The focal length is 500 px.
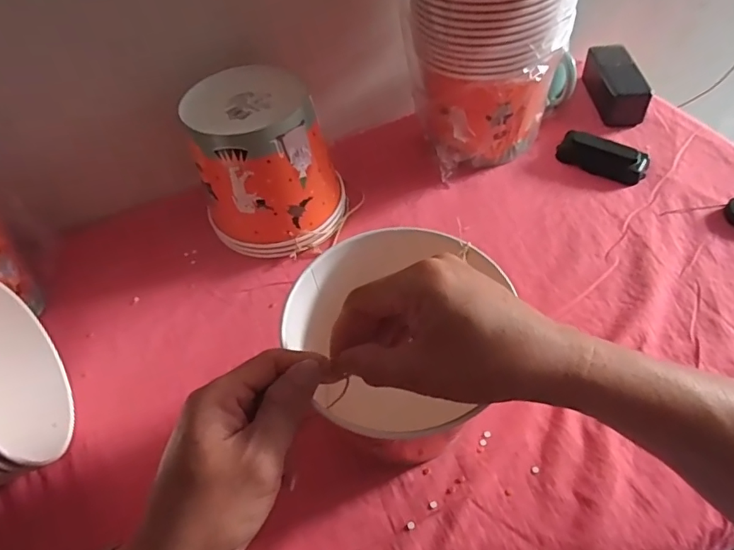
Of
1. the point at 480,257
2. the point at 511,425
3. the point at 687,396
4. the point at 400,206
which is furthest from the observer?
the point at 400,206

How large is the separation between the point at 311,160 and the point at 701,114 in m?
1.192

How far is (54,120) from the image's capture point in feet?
1.958

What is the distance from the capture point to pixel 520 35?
1.580ft

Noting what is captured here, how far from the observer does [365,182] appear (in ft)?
2.055

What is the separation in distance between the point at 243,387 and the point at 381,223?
33.3 centimetres

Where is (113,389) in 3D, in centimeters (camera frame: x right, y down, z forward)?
(-24.0, 10.9, 48.7)

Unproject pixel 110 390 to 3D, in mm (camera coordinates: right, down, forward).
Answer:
(-242, 109, 487)

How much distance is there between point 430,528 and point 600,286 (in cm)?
29.4

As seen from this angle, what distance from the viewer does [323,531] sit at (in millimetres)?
391

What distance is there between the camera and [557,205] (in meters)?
0.579

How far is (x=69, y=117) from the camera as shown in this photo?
0.608 meters

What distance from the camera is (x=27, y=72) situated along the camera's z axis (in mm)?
575

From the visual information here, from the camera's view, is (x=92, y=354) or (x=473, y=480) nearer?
(x=473, y=480)

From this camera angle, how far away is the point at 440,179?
2.035 feet

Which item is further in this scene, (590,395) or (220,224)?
(220,224)

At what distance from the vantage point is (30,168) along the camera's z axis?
22.59 inches

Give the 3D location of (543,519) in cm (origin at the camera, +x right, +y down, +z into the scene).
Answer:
(13.8, 19.1, 37.8)

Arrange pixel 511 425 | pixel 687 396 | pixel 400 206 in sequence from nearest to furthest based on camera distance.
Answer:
1. pixel 687 396
2. pixel 511 425
3. pixel 400 206

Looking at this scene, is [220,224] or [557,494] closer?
[557,494]

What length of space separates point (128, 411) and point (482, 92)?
485 mm

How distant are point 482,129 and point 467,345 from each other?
386 mm

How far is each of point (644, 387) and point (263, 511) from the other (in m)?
0.213
